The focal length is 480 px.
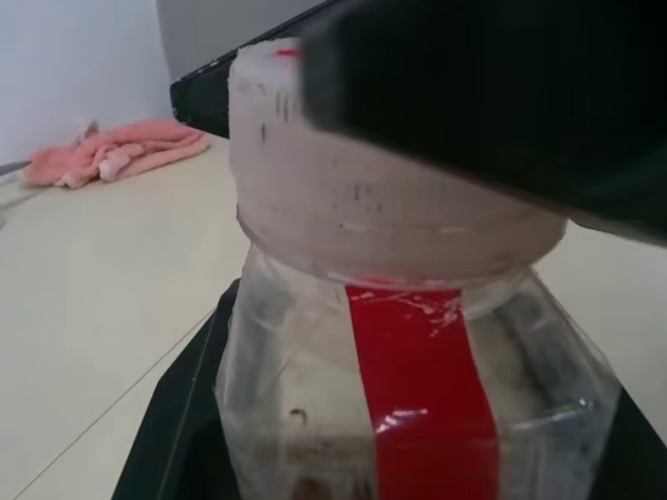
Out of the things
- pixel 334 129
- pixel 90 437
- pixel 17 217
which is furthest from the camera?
pixel 17 217

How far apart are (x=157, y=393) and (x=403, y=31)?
0.198 ft

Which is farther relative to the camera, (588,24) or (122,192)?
(122,192)

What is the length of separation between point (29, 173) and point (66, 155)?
0.05 metres

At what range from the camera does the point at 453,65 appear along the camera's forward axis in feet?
0.17

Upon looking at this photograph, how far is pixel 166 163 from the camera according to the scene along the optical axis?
61.8cm

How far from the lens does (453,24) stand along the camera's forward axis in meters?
0.07

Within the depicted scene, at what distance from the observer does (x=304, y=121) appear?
6.6cm

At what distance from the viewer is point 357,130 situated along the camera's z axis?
0.06m

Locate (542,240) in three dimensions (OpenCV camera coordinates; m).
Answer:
(0.028, -0.001, 0.065)

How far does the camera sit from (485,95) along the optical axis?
51mm

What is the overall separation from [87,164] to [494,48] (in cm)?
60.6

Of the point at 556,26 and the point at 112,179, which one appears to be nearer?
the point at 556,26

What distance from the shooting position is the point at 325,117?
6.1 cm

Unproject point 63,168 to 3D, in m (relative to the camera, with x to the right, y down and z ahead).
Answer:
(-0.319, -0.097, 0.561)

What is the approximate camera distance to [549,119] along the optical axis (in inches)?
1.85

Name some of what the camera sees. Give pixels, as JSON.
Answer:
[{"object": "bottle", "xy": [412, 423]}]
